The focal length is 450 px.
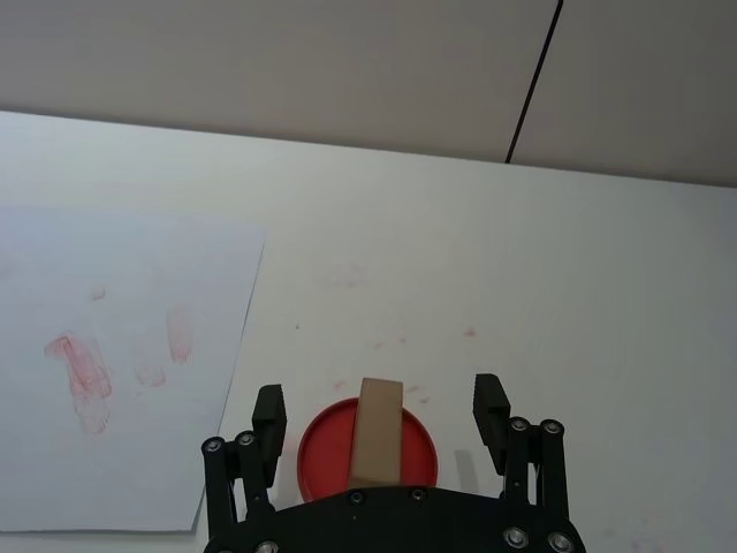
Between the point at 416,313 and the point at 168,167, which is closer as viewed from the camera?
the point at 416,313

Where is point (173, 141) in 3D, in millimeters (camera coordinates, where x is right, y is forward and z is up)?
(-169, 385, 116)

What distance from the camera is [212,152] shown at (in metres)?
0.380

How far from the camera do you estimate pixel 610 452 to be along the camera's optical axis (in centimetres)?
25.9

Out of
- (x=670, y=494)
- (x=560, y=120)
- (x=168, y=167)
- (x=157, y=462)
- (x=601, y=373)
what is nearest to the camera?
(x=157, y=462)

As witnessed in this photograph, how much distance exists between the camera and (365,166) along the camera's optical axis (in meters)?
0.390

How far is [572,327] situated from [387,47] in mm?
280

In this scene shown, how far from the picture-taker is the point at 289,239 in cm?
32.2

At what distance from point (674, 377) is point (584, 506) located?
0.119m

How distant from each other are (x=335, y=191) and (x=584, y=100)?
262 mm

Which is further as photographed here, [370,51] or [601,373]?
[370,51]

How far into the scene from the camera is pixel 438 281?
31.6 cm

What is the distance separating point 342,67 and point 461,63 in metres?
0.107

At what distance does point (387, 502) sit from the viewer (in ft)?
0.352

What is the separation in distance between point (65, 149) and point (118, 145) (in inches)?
1.52

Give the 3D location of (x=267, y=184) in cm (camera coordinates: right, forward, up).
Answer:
(-8.2, 35.9, 7.3)

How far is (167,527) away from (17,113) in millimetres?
378

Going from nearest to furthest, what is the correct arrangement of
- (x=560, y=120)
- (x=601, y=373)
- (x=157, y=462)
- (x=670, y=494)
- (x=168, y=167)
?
(x=157, y=462) → (x=670, y=494) → (x=601, y=373) → (x=168, y=167) → (x=560, y=120)

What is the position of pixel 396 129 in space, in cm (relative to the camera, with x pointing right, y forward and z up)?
(2.5, 44.2, 14.4)

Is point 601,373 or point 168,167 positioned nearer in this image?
point 601,373

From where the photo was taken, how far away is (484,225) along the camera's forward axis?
0.360 meters

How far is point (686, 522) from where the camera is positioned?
0.794 ft

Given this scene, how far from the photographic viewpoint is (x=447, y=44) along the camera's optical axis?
39.5 centimetres
